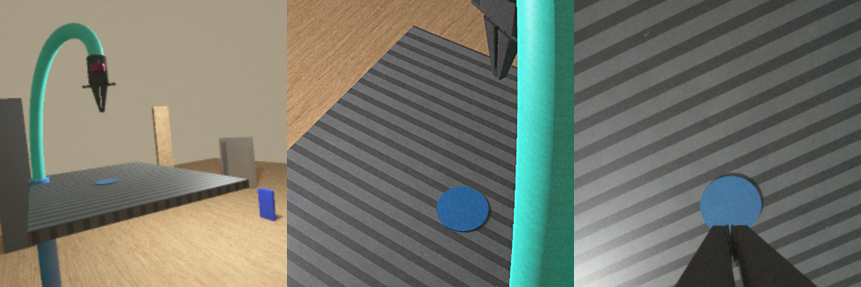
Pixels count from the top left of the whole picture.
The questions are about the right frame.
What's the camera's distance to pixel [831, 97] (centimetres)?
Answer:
Close to 41.7 cm.
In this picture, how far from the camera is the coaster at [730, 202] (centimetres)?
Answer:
42.3 cm or so.
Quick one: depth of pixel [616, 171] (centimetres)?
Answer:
It's 41.6 cm away.
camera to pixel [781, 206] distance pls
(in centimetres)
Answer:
Roughly 43.0 cm from the viewpoint.
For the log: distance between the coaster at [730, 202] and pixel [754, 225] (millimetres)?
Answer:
Somewhere around 56 mm.
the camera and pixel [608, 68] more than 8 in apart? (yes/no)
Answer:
yes
